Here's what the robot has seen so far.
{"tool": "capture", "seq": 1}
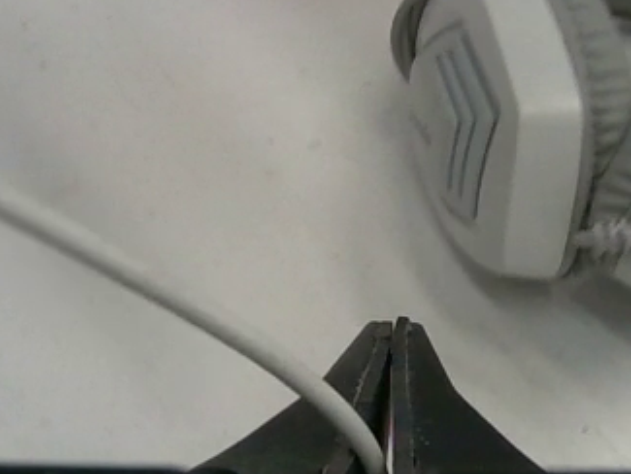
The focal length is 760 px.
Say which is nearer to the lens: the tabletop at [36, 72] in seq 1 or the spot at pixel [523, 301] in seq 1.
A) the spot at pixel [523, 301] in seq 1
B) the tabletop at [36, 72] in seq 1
A
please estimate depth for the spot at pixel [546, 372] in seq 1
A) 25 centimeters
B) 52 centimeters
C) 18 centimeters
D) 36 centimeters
A
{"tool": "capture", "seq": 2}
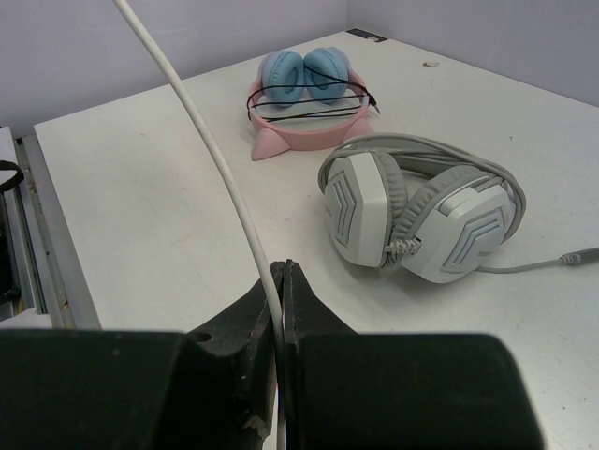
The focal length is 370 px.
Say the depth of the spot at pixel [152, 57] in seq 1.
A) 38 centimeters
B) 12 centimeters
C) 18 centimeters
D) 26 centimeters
A
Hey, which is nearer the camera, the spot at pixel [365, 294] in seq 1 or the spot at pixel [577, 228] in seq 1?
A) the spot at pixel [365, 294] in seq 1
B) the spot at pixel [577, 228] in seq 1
B
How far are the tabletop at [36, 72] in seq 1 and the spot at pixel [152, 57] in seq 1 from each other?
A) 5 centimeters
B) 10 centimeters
A
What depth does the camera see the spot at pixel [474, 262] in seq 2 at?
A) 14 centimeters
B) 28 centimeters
B
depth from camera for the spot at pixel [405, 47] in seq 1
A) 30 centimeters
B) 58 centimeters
A
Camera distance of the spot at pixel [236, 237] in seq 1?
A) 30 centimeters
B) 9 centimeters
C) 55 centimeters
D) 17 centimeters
A
